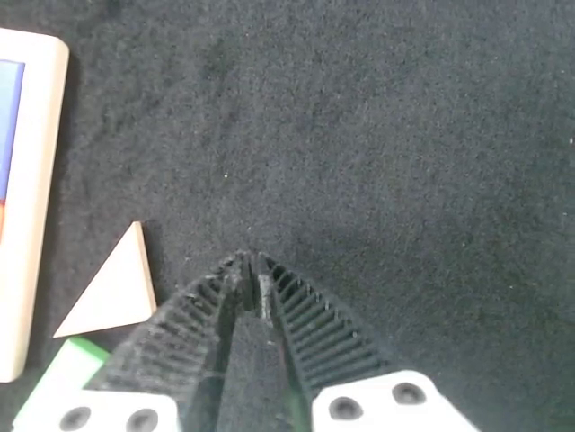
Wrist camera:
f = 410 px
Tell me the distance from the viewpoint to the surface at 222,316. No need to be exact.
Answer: 4 inches
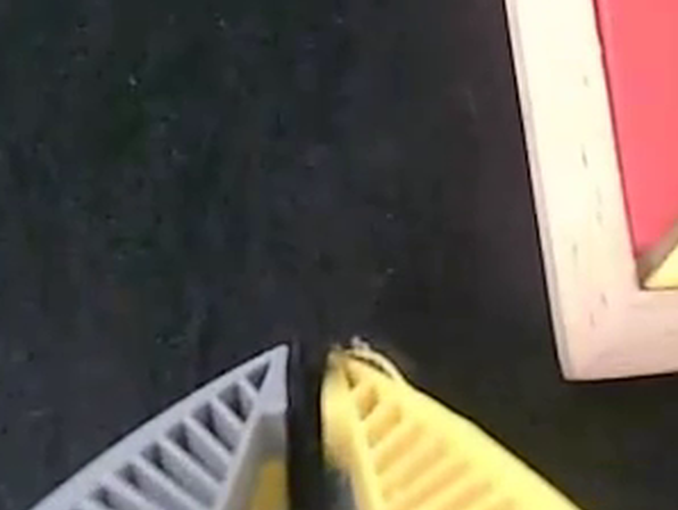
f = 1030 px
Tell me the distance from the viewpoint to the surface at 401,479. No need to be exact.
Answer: 4 inches
